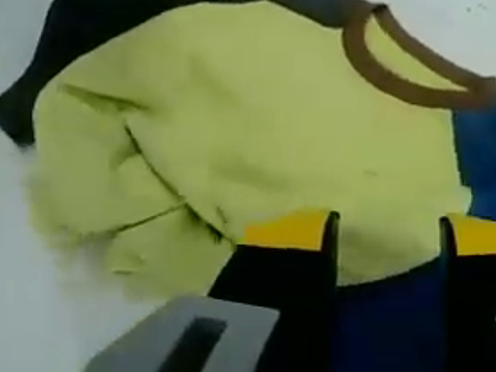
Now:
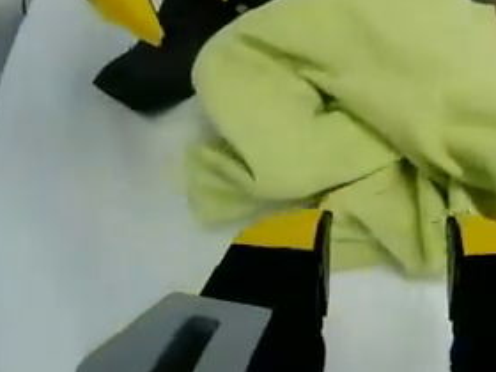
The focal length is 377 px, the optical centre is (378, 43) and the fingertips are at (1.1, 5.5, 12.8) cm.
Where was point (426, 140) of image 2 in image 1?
[203, 191]
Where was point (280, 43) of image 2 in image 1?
[99, 88]
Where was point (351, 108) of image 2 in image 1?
[147, 154]
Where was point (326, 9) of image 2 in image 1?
[160, 45]
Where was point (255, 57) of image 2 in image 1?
[74, 104]
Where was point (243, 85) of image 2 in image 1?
[62, 132]
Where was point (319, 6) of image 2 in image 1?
[154, 41]
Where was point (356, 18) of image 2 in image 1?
[188, 53]
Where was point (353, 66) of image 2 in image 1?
[176, 104]
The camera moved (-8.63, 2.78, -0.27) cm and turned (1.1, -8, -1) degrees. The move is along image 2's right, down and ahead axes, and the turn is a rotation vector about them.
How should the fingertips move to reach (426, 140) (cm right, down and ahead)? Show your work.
Same point in image 1: (203, 191)
Lens distortion: too large to triangulate
Depth ≈ 16.3 cm
Right of the camera = (x − centre x) × depth ÷ focal length = (426 − 378) × 16.3 ÷ 377 = 2.1 cm
Down from the camera = (y − centre y) × depth ÷ focal length = (140 − 43) × 16.3 ÷ 377 = 4.2 cm
Offset = (right, down, depth) − fingertips = (2.1, 4.2, 16.3) − (1.1, 5.5, 12.8) = (1.0, -1.3, 3.5) cm
Between the fingers? no
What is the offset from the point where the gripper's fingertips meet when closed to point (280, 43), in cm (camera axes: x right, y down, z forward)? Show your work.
Same point in image 1: (99, 88)
Lens distortion: too large to triangulate
Depth ≈ 19.8 cm
Right of the camera ≈ -5.3 cm
Down from the camera ≈ 0.0 cm
Offset = (right, down, depth) − fingertips = (-5.3, 0.0, 19.8) − (1.1, 5.5, 12.8) = (-6.4, -5.5, 7.0) cm
Between the fingers? no
